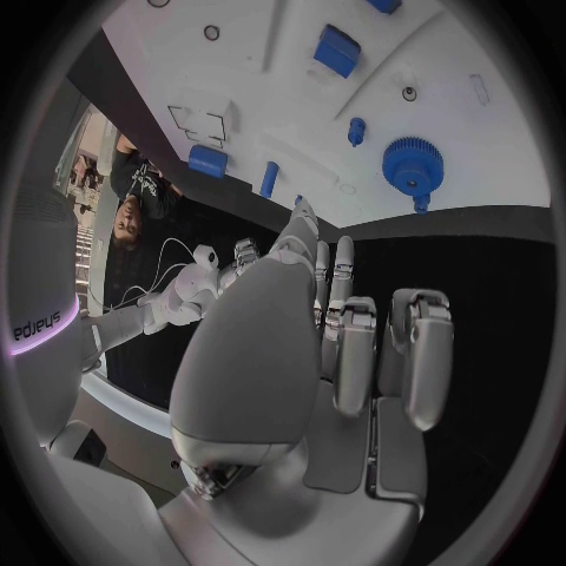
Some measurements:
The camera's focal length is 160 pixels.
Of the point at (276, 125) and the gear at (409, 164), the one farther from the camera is the point at (276, 125).
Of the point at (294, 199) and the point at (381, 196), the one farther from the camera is the point at (294, 199).
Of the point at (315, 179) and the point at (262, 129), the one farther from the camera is the point at (315, 179).
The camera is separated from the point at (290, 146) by 17 centimetres.
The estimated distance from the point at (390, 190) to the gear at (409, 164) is 7 centimetres.
